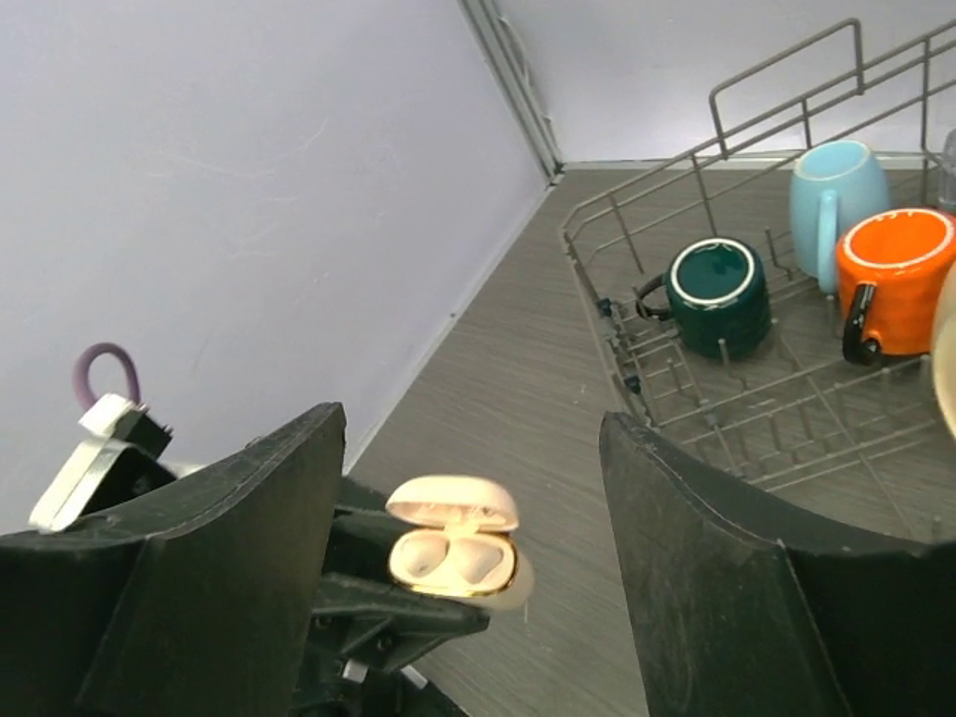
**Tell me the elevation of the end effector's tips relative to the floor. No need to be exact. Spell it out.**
forty centimetres

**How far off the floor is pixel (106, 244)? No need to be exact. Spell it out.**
thirty-seven centimetres

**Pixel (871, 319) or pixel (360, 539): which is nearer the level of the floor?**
pixel (871, 319)

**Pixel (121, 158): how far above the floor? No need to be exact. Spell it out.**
forty-one centimetres

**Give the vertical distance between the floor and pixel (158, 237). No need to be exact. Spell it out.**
thirty-four centimetres

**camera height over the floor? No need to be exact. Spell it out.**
fifty-one centimetres

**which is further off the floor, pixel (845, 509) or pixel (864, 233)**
pixel (864, 233)

